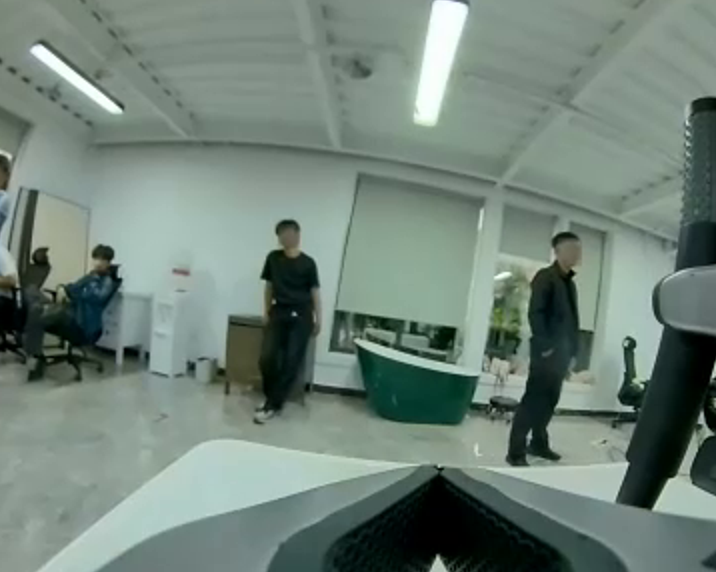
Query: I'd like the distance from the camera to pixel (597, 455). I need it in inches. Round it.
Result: 70 inches
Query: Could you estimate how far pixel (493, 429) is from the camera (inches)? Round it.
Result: 97 inches
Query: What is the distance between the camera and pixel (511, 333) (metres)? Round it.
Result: 3.18 metres
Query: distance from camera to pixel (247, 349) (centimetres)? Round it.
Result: 276 centimetres
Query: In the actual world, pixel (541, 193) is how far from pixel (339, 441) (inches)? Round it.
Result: 132 inches
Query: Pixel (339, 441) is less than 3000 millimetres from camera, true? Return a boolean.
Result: true
